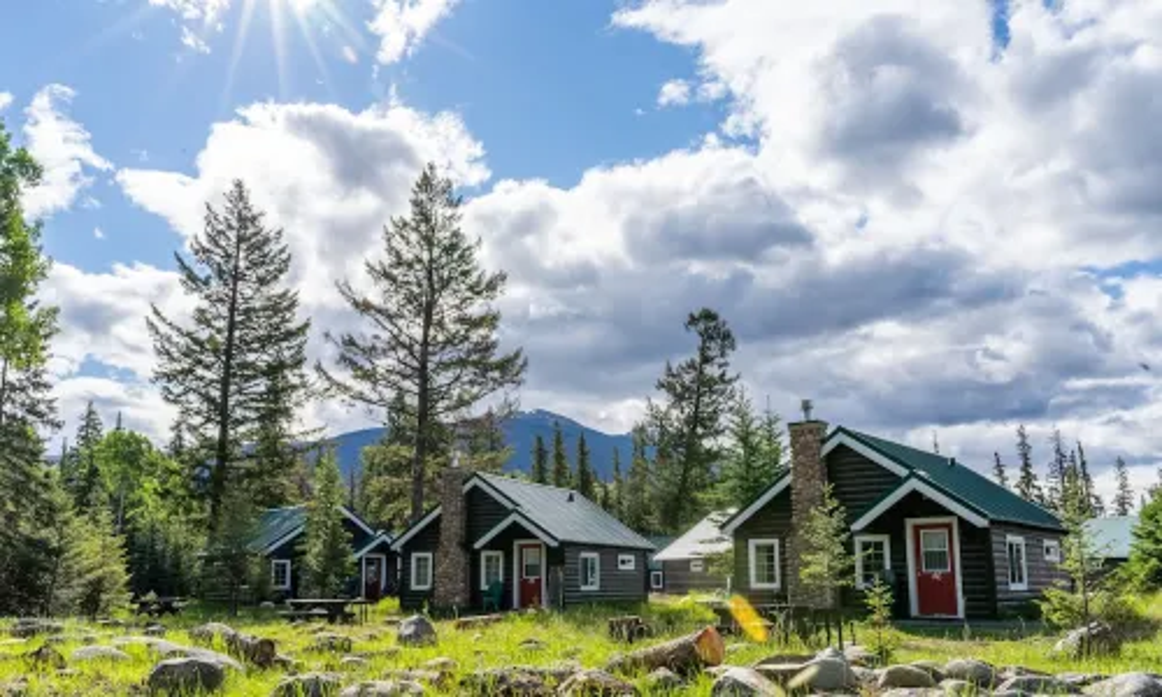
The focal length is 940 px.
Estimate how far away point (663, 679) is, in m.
9.480
